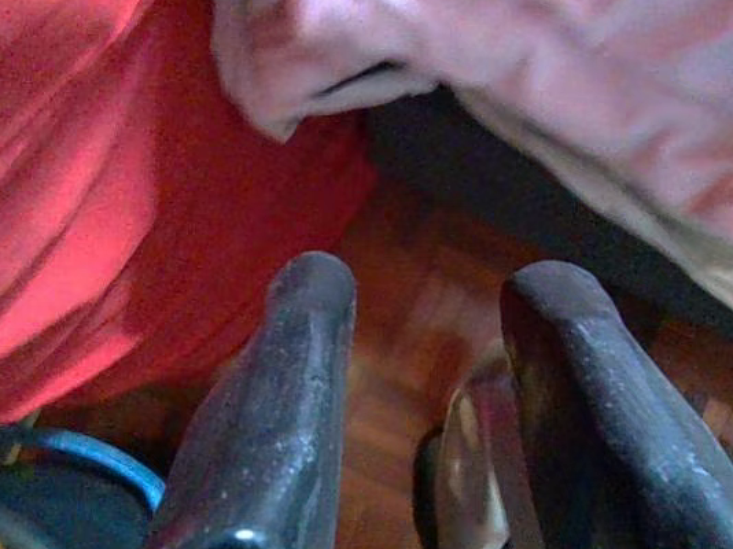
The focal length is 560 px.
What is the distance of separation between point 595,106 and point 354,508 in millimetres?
508

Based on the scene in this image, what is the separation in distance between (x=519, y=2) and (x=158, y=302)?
0.938ft

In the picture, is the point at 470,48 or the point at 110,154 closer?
the point at 470,48

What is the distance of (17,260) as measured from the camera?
222 millimetres

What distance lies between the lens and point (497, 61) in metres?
0.23

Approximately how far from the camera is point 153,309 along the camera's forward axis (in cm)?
37.3

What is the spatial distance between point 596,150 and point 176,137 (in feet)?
0.76

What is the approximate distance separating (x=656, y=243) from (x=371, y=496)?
0.40 metres

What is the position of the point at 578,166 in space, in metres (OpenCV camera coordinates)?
(0.133, -0.068, 0.343)

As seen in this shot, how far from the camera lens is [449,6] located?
0.693ft

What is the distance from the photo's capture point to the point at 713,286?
36.6cm

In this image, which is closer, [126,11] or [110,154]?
[126,11]

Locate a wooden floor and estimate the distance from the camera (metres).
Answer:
[398,341], 0.616 metres

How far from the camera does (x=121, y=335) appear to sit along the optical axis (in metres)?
0.36

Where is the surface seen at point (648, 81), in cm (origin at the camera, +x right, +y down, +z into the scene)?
(11.1, -7.6, 21.2)

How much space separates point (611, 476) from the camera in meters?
0.06

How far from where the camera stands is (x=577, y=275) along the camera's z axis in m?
0.09

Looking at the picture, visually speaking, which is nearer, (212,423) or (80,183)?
(212,423)
